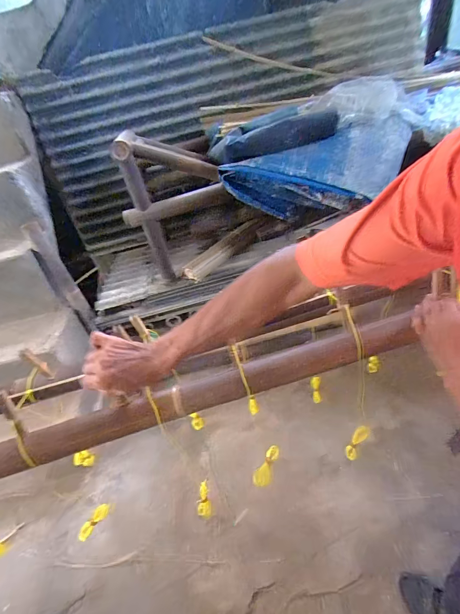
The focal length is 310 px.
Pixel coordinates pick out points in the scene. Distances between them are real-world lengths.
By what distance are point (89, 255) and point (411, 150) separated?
1.861 m

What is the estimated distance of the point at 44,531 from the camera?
47.72 inches

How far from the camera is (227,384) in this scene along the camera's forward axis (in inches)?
19.45

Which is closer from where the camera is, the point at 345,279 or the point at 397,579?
the point at 345,279

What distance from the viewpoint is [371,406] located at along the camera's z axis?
1.266 m

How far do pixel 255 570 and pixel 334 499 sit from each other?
0.342 m

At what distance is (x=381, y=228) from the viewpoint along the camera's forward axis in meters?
0.274

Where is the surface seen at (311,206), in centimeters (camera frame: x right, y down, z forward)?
(34.9, -43.3, 135.4)

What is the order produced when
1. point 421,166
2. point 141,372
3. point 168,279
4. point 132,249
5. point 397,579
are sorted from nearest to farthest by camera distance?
1. point 421,166
2. point 141,372
3. point 397,579
4. point 168,279
5. point 132,249

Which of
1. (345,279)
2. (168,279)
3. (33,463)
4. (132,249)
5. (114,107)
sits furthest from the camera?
(132,249)

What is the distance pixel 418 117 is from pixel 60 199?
186.4cm

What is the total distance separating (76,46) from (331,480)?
2121 millimetres

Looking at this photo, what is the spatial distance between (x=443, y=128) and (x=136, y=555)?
207.8cm

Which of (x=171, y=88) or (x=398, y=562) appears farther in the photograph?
(x=171, y=88)

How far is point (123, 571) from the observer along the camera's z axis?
1.041 metres

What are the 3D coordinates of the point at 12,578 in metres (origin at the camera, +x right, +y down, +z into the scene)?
(-0.707, 0.881, 1.022)

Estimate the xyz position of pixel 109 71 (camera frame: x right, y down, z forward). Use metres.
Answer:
(-0.594, -1.159, 1.552)

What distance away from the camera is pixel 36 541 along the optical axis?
1190 millimetres

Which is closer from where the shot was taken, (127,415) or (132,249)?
(127,415)

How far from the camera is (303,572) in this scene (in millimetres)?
955

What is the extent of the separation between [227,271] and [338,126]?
0.798m

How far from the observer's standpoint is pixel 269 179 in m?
1.264

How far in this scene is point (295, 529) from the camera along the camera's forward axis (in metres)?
1.045
